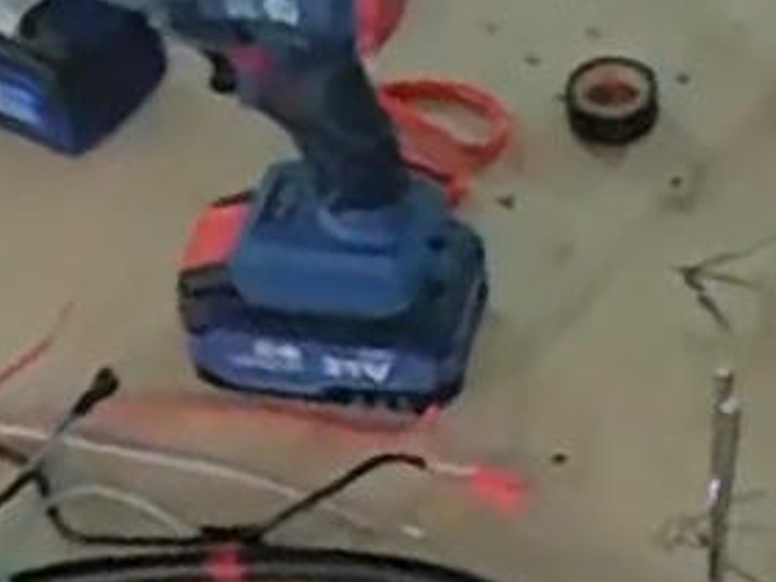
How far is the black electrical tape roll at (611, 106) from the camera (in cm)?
89.1
